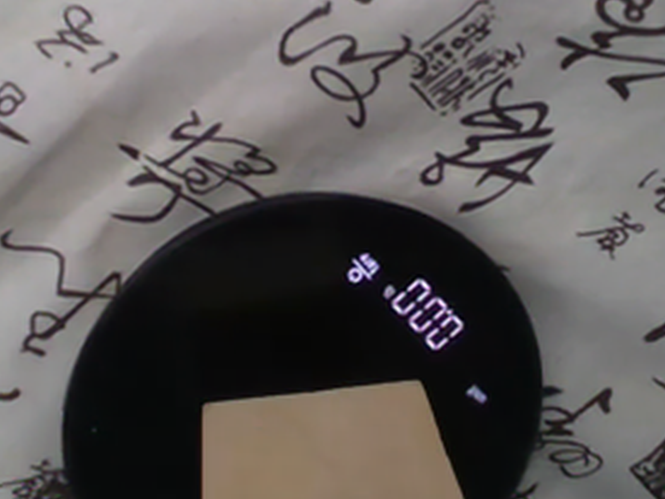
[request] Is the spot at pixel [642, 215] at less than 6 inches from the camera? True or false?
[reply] False
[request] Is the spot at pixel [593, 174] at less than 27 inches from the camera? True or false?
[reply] True
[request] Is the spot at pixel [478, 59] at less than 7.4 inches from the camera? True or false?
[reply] False
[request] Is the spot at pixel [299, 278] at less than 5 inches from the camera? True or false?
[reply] False
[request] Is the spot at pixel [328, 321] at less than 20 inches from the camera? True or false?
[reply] True
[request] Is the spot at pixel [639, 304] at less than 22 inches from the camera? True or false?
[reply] True
